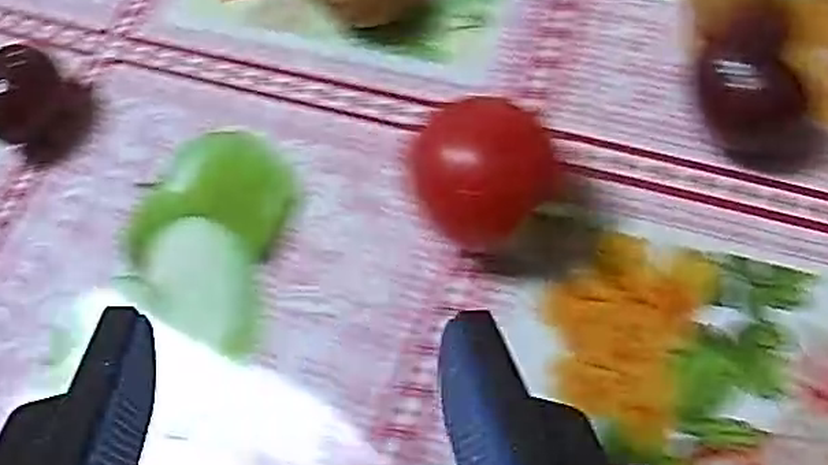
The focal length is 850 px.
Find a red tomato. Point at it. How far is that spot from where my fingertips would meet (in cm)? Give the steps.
Where the fingertips would meet: at (297, 346), depth ~ 12.9 cm
Red tomato: at (485, 168), depth ~ 16.0 cm
Ahead = object depth - fingertip depth = 16.0 - 12.9 = 3.1 cm
Right of the fingertips ~ 3.6 cm
Down from the fingertips ~ -2.6 cm
Total distance = sqrt(ahead**2 + right**2 + down**2) = sqrt(3.1**2 + 3.6**2 + (-2.6)**2) = 5.4 cm
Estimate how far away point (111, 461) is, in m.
0.093
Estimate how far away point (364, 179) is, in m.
0.197
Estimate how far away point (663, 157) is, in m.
0.176
